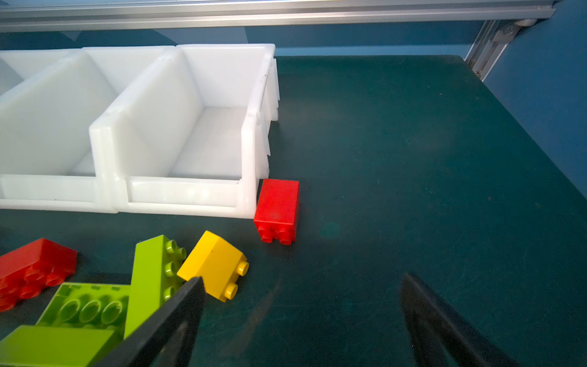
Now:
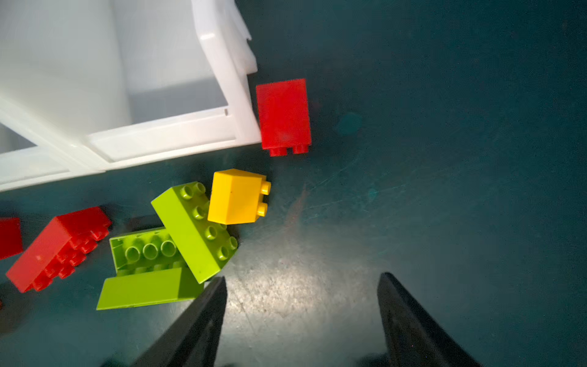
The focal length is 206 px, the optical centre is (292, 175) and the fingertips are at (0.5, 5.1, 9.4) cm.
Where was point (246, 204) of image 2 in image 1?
[218, 274]
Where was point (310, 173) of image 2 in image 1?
[288, 268]
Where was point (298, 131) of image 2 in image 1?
[286, 213]
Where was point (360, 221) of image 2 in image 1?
[332, 337]
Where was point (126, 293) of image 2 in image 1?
[30, 348]
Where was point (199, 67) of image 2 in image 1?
[229, 168]
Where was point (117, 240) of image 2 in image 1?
[68, 286]
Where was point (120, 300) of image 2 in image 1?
[16, 355]
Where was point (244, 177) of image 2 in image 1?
[228, 244]
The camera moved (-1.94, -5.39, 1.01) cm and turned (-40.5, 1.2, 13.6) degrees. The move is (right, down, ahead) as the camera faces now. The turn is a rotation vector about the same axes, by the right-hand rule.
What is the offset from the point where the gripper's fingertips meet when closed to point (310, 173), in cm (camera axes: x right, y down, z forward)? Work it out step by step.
Match in image 1: (288, 268)
Lens distortion: small, but non-square pixels can throw off triangulation
Depth by eye ~ 16.3 cm
Right of the camera = (x - centre x) * depth / focal length = (310 - 292) * 16.3 / 206 = 1.4 cm
Down from the camera = (y - centre y) * depth / focal length = (173 - 175) * 16.3 / 206 = -0.2 cm
From the fingertips = (right, down, depth) - fingertips = (1.4, -0.2, 16.3) - (0.5, 5.1, 9.4) = (0.9, -5.3, 6.9) cm
Between the fingers? no
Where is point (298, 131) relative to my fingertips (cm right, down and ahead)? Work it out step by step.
Match in image 1: (286, 213)
Lens distortion: small, but non-square pixels can throw off triangulation
Depth by eye ~ 13.0 cm
Right of the camera ~ 0.4 cm
Down from the camera ~ -2.6 cm
From the fingertips = (right, down, depth) - fingertips = (0.4, -2.6, 13.0) - (0.5, 5.1, 9.4) = (-0.1, -7.7, 3.6) cm
Between the fingers? no
